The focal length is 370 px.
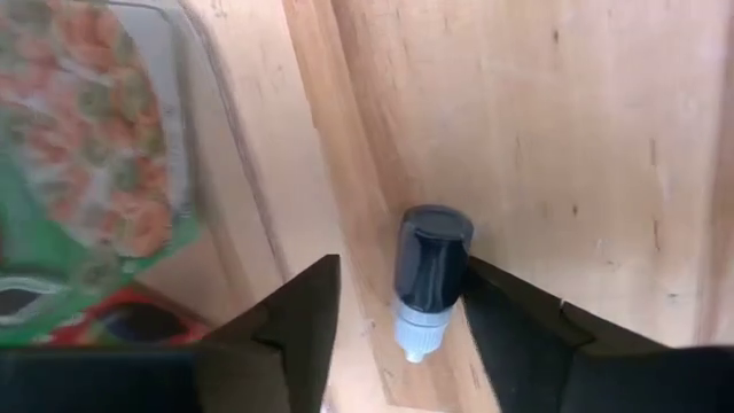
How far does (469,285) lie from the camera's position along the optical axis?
9.9 cm

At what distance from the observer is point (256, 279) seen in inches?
5.21

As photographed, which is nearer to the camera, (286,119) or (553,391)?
(553,391)

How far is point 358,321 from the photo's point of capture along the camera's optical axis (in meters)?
0.12

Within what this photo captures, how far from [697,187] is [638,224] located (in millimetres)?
14

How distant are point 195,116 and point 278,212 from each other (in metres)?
0.04

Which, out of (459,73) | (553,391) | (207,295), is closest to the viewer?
(553,391)

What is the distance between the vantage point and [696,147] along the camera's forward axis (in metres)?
0.08

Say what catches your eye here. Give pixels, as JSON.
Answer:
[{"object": "green box", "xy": [79, 172]}]

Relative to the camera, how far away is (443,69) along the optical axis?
0.292ft

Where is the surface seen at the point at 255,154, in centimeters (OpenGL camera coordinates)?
(-3.5, 1.7, -11.3)

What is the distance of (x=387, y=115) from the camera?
9.7 centimetres

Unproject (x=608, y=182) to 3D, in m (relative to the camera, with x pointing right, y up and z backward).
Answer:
(0.057, 0.006, -0.088)

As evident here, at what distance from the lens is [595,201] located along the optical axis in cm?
9.0

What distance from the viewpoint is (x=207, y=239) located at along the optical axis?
5.17 inches

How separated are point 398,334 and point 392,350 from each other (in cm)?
2.1

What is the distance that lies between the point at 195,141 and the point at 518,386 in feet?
0.36
